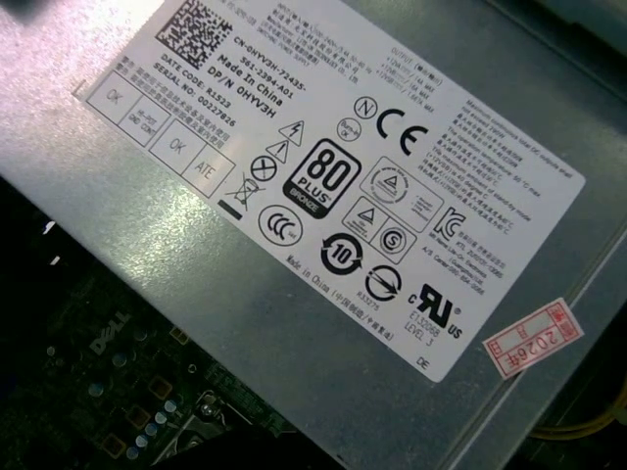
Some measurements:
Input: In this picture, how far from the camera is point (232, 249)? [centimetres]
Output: 7 cm
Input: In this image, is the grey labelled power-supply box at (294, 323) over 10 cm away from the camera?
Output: no
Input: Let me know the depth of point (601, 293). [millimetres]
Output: 64 mm
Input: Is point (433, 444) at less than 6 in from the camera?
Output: yes
